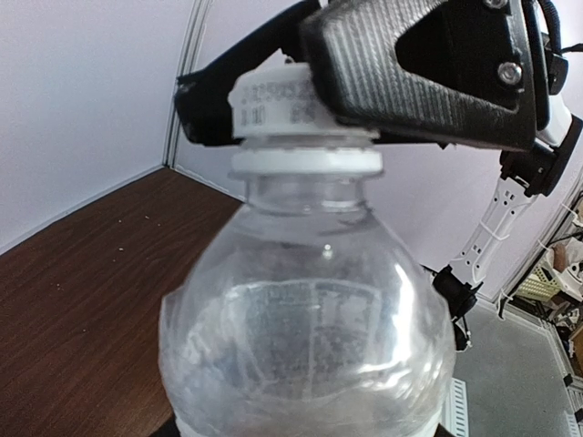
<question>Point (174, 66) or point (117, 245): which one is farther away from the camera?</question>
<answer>Probably point (174, 66).</answer>
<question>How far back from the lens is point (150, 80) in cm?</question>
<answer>Around 61.4 cm.</answer>
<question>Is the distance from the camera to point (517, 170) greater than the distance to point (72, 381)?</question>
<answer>Yes.</answer>
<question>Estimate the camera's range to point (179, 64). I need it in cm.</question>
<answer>Roughly 68.3 cm.</answer>
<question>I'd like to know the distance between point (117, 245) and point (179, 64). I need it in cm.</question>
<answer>My estimate is 50.0 cm.</answer>
